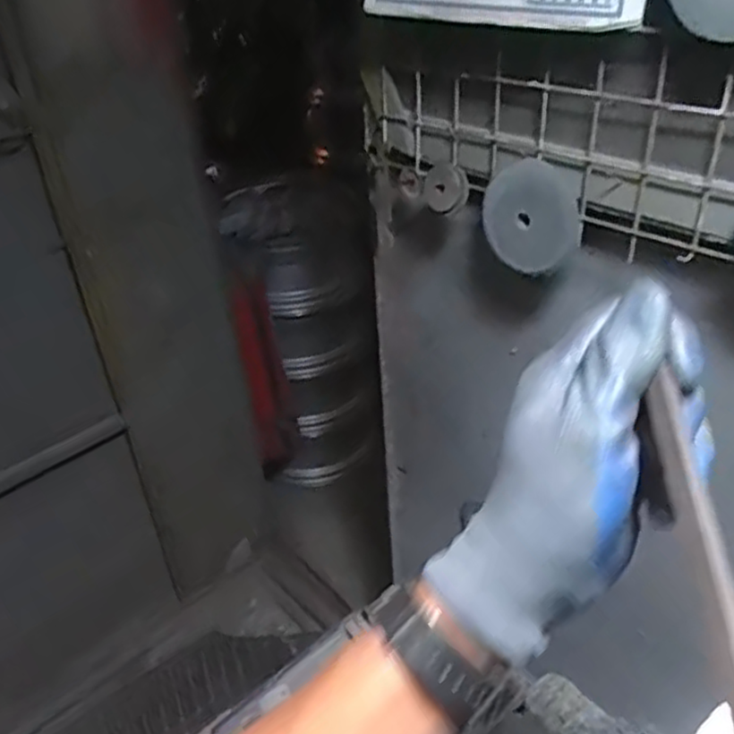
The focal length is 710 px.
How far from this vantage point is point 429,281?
34.52 inches

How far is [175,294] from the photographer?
1510mm

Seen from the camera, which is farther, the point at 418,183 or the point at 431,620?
the point at 418,183

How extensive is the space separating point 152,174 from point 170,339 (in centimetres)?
39.3

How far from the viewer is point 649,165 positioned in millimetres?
581

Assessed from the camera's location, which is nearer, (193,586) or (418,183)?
(418,183)

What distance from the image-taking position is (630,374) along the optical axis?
0.903 ft

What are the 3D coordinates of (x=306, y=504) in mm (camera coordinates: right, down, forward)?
(-159, 361, 1872)

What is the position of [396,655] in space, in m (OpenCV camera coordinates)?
(0.012, 0.115, 0.285)

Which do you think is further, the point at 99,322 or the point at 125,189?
the point at 99,322

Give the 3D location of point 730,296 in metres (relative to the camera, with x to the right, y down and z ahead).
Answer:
(0.314, -0.061, 0.615)

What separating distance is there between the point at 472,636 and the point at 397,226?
0.644 meters

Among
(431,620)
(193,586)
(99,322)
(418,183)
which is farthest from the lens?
(193,586)

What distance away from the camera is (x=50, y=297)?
1384 millimetres

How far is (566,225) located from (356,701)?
1.610 feet

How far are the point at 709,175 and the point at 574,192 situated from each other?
119 mm

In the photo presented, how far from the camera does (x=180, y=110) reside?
1242mm

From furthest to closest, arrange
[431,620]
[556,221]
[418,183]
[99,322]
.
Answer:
1. [99,322]
2. [418,183]
3. [556,221]
4. [431,620]

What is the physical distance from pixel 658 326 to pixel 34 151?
1.103 m

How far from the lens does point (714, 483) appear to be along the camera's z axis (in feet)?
2.270

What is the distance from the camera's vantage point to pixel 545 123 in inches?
25.33

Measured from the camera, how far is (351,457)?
1.891 meters

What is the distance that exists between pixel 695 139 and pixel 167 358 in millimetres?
1253
